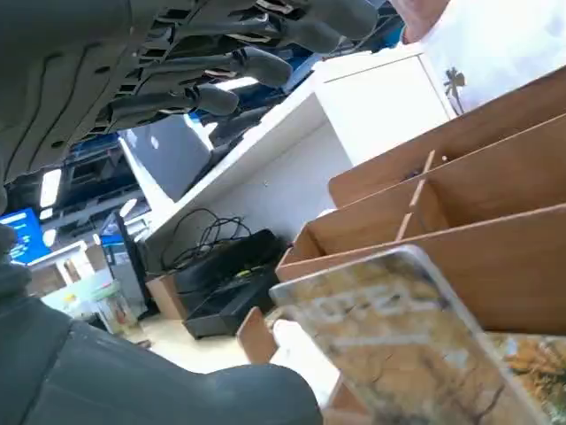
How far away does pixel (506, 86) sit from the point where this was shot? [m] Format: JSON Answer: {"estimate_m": 0.653}
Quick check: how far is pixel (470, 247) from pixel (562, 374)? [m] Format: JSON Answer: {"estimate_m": 0.044}
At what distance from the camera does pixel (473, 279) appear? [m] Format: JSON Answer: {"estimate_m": 0.133}
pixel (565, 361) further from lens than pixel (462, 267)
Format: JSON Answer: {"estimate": false}
